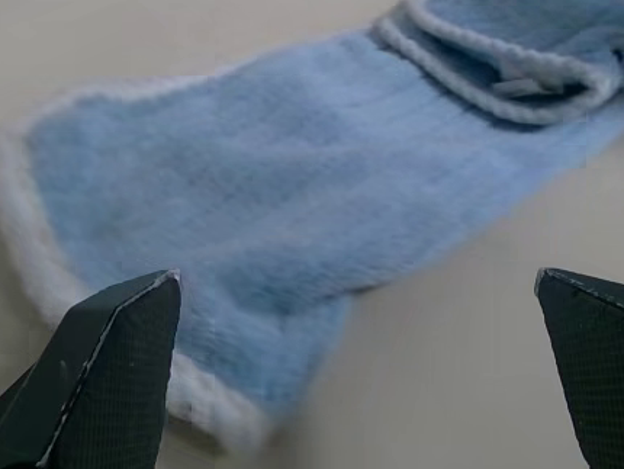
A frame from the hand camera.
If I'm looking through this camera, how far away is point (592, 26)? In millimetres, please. ~254 mm
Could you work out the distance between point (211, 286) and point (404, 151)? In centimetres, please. ~9.3 cm
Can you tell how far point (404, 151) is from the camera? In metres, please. ~0.197 m
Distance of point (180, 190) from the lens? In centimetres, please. ~15.7 cm
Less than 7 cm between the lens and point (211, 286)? no
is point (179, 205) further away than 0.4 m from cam no
